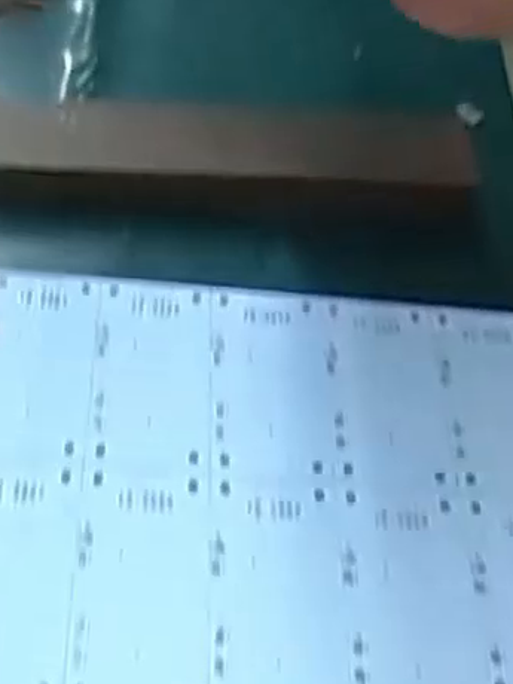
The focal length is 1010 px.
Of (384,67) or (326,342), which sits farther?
(384,67)

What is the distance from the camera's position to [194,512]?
9.94 inches

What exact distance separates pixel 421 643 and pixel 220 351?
0.296 ft

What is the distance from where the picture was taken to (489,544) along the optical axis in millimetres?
261

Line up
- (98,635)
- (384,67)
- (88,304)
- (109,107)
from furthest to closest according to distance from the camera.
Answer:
(384,67) → (109,107) → (88,304) → (98,635)

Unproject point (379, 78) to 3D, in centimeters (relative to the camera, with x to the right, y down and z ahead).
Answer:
(4.8, -10.4, 39.8)

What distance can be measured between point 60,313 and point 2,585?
80 mm

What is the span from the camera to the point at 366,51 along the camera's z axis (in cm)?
39.2

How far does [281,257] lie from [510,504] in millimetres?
110

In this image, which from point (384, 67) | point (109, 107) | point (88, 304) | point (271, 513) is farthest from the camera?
point (384, 67)

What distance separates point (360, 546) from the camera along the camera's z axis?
255mm

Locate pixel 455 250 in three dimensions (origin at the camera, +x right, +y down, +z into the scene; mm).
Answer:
(67, -32, 351)

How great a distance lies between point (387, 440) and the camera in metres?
0.274

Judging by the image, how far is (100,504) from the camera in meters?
0.249

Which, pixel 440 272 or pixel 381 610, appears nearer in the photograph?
pixel 381 610

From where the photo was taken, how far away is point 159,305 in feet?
0.942

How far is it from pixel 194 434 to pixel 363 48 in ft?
0.642

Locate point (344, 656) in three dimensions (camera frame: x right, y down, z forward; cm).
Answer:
(1.9, 7.1, 23.9)

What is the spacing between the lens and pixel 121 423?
0.263 m

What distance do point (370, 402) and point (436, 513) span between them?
0.114ft

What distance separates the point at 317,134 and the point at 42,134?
95mm

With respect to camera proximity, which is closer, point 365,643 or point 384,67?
point 365,643

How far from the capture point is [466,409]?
0.935ft
